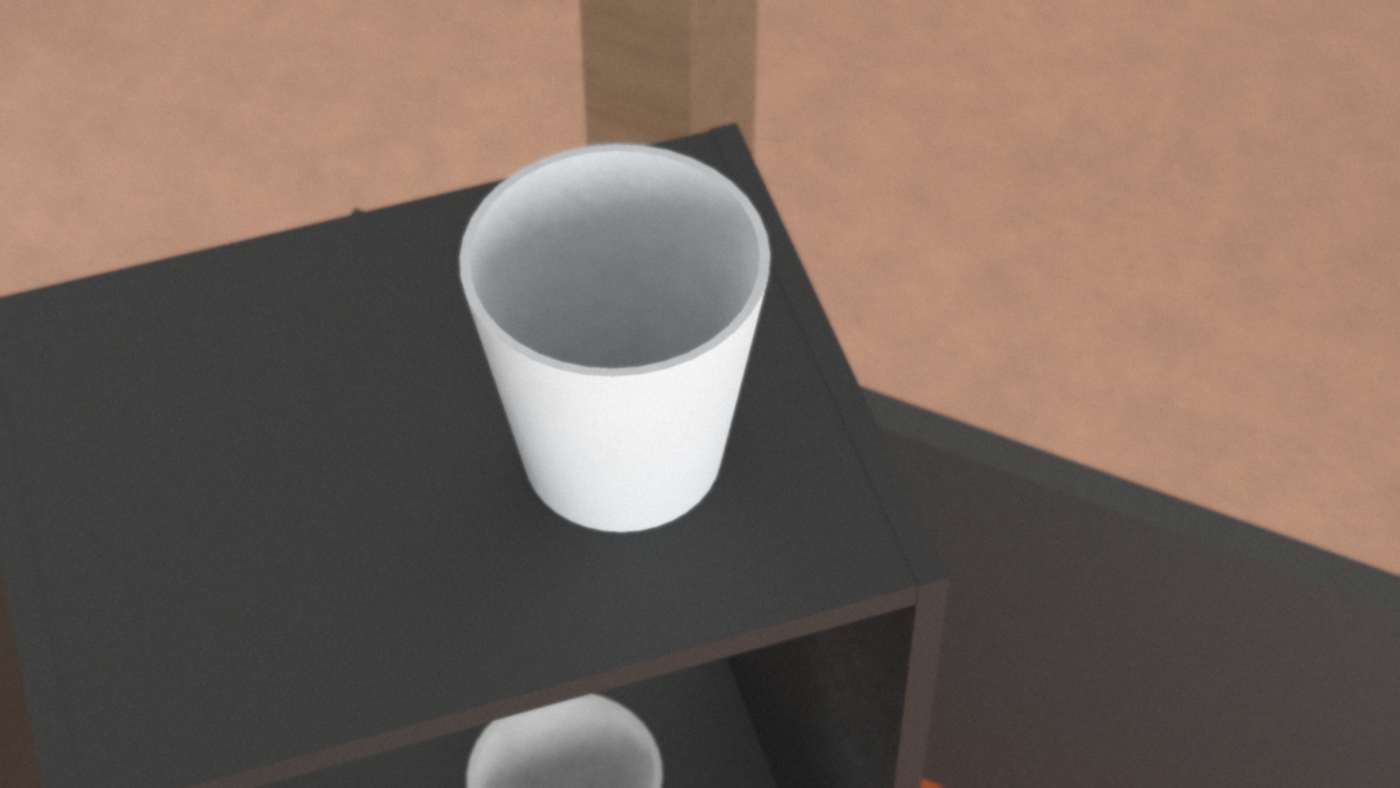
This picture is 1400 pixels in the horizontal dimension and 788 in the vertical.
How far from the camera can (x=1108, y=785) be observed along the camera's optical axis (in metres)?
1.38

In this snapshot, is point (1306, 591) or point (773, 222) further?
point (1306, 591)

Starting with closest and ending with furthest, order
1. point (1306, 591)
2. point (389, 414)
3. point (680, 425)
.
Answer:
point (680, 425) < point (389, 414) < point (1306, 591)

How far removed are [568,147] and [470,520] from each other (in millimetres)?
2009

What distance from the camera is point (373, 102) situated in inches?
111.30

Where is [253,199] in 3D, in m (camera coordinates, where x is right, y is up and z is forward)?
(-0.482, 0.210, 2.735)

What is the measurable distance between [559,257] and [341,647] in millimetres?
138

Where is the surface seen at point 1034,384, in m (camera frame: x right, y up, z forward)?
(0.340, 0.010, 2.577)

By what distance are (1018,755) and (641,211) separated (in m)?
0.69

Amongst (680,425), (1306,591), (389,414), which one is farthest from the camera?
(1306,591)

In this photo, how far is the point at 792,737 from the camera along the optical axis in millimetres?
1033

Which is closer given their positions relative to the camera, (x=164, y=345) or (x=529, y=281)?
(x=529, y=281)

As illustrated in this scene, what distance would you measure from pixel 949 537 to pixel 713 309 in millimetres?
506

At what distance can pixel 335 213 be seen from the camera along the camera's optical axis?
2.72m

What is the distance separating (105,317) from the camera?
85.2 cm

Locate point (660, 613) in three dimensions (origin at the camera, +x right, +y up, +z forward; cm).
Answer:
(-1.2, -6.7, 77.8)

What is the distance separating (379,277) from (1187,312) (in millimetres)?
1878

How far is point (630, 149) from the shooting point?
77.0 centimetres

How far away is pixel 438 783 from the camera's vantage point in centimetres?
109.3

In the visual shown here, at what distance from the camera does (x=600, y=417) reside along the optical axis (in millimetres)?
735

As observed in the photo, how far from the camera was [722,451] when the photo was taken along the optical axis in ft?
2.62

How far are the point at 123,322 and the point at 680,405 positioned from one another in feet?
0.72
